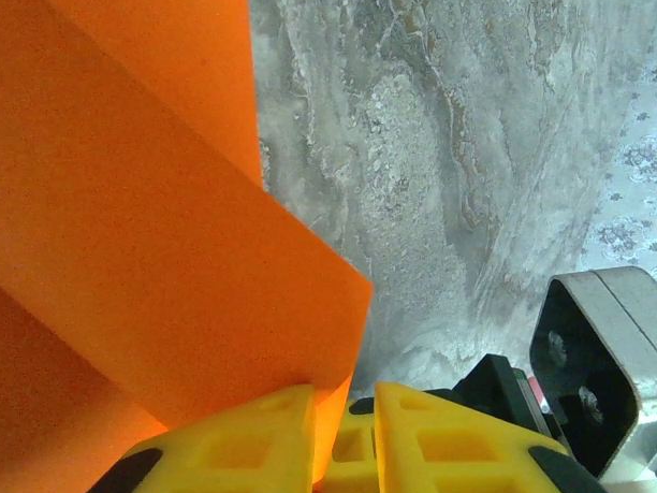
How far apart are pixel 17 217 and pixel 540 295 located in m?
0.455

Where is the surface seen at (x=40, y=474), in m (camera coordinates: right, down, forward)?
(-0.051, 0.040, 0.075)

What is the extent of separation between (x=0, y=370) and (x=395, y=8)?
0.422 feet

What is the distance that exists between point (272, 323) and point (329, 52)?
71mm

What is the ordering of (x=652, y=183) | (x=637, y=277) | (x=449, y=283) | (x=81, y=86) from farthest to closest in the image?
(x=652, y=183)
(x=449, y=283)
(x=637, y=277)
(x=81, y=86)

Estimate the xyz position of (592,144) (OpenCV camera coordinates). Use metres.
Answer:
(0.262, -0.101, 0.409)

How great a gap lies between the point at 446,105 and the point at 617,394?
0.378ft

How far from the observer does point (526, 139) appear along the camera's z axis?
25.0cm

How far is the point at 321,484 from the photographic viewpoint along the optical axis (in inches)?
4.91

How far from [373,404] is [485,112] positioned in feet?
0.455

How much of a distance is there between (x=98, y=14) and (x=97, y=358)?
0.183 ft

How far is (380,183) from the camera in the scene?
0.144m

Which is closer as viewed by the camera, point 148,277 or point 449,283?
point 148,277

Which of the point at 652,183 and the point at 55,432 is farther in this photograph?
the point at 652,183

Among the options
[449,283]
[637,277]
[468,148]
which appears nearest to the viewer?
[637,277]

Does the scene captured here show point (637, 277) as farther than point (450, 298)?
No

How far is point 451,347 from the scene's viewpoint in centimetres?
25.3

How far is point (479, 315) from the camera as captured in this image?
0.916 feet

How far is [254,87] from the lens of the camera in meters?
0.095

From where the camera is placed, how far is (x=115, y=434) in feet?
0.276

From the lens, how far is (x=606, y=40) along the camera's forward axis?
1.096 feet

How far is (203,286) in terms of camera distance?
7.7 cm

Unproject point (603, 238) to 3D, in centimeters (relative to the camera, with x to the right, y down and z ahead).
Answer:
(41.2, -1.1, 61.7)
